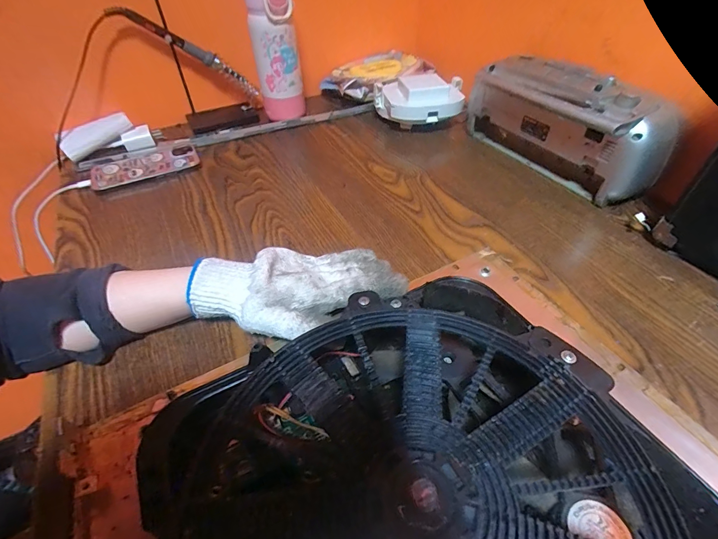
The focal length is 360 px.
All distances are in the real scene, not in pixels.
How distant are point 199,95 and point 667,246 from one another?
0.828 m

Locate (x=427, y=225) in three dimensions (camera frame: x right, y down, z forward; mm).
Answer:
(81, -52, 428)

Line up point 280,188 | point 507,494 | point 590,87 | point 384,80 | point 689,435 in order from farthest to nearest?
point 384,80
point 280,188
point 590,87
point 689,435
point 507,494

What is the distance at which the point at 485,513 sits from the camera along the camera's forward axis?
17.6 cm

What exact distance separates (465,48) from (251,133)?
1.895ft

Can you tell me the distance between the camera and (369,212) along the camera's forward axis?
446 mm

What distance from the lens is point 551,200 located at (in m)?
0.457

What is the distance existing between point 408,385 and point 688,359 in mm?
246

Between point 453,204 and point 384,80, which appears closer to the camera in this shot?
point 453,204

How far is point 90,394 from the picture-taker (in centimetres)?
29.8

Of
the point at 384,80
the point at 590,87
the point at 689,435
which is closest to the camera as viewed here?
the point at 689,435

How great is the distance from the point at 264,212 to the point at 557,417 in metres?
0.375

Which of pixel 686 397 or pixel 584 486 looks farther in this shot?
pixel 686 397

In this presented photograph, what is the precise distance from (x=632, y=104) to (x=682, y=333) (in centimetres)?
23.9

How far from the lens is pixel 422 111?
536 millimetres

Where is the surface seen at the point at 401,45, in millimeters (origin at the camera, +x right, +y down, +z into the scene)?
(90, -479, 781)

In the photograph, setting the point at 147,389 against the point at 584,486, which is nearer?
the point at 584,486

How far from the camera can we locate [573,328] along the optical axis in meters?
0.324

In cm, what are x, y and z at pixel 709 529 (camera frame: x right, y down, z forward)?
(18.7, 13.9, 19.5)

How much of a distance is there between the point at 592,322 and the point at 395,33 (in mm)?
682

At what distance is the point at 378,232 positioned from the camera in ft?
1.393

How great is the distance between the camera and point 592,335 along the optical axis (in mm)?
322

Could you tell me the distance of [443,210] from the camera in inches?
17.61
